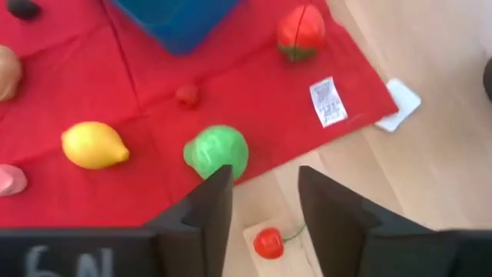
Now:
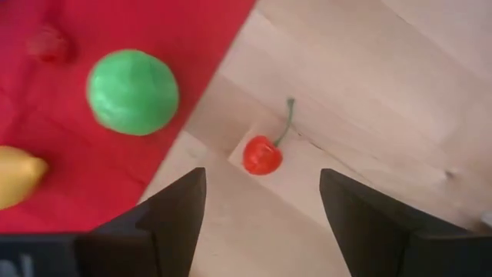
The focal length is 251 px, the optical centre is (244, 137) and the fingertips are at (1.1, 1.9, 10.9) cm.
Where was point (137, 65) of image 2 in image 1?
[235, 141]
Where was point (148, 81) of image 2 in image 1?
[236, 154]
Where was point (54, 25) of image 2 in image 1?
[197, 86]
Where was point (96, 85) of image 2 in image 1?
[208, 138]
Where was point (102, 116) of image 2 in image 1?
[196, 157]
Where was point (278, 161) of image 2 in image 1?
[279, 254]
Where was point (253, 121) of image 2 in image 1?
[275, 215]
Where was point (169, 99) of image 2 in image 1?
[239, 171]
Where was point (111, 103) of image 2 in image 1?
[208, 155]
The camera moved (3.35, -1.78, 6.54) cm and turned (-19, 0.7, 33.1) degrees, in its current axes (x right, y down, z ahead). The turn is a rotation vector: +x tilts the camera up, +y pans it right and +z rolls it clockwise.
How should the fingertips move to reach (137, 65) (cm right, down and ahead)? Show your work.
Same point in image 1: (235, 141)
Lens distortion: small
Without the rotation = (235, 141) rotated by (19, -0.7, -33.1) degrees = (211, 65)
Disparity in x = 211 - 137 = 74 px
Pixels from centre = 211 - 244 = -33 px
Depth = (focal length * move right - pixels from centre * move ahead) / disparity = (251 * 3.35 - (-33) * 6.54) / 74 = (840.85 - (-215.82)) / 74 = 1056.67 / 74 = 14.3 cm
Right of the camera = (x - centre x) * depth / focal length = (137 - 244) * 14.3 / 251 = -6.1 cm
Down from the camera = (y - centre y) * depth / focal length = (65 - 137) * 14.3 / 251 = -4.1 cm
Offset = (right, down, depth) - fingertips = (-6.1, -4.1, 14.3) - (1.1, 1.9, 10.9) = (-7.2, -6.0, 3.4) cm
Would closing now pinch that exact spot? no
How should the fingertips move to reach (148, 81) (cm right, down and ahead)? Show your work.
Same point in image 1: (236, 154)
Lens distortion: small
Without the rotation = (236, 154) rotated by (19, -0.7, -33.1) degrees = (220, 77)
Disparity in x = 220 - 148 = 72 px
Pixels from centre = 220 - 244 = -24 px
Depth = (focal length * move right - pixels from centre * move ahead) / disparity = (251 * 3.35 - (-24) * 6.54) / 72 = (840.85 - (-156.96)) / 72 = 997.81 / 72 = 13.9 cm
Right of the camera = (x - centre x) * depth / focal length = (148 - 244) * 13.9 / 251 = -5.3 cm
Down from the camera = (y - centre y) * depth / focal length = (81 - 137) * 13.9 / 251 = -3.1 cm
Offset = (right, down, depth) - fingertips = (-5.3, -3.1, 13.9) - (1.1, 1.9, 10.9) = (-6.4, -5.0, 3.0) cm
Would closing now pinch that exact spot? no
